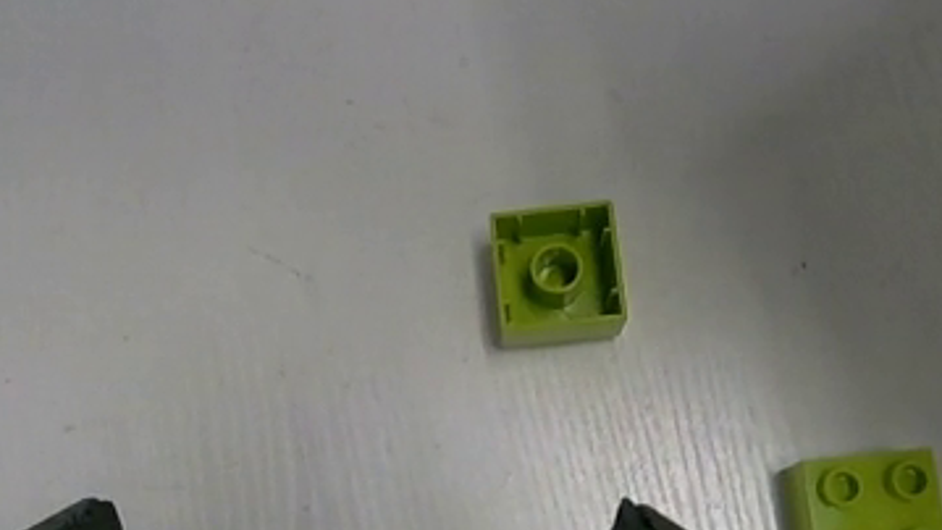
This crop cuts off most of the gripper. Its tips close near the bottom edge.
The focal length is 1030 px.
Q1. Which direction and how far sideways to align the fingertips with the small yellow-green lego near column 864, row 515?
A1. right 116 mm

